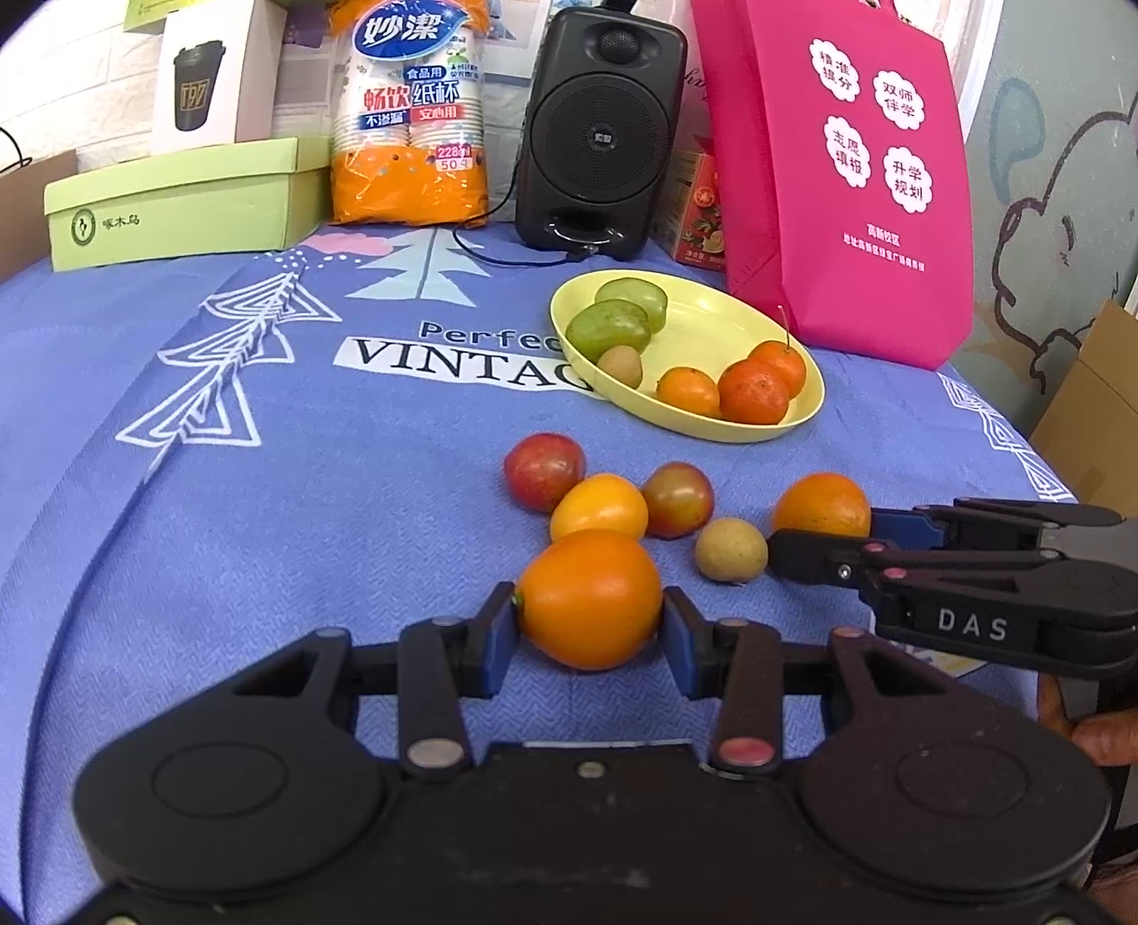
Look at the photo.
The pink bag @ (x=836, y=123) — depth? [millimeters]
roughly 372 mm

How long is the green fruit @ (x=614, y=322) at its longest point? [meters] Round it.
roughly 0.05 m

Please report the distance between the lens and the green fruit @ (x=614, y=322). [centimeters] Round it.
roughly 29 cm

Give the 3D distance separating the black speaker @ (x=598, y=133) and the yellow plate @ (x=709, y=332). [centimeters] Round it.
roughly 20 cm

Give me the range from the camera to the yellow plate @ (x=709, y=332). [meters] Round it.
roughly 0.38 m

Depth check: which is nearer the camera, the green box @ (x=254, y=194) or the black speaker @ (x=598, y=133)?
the green box

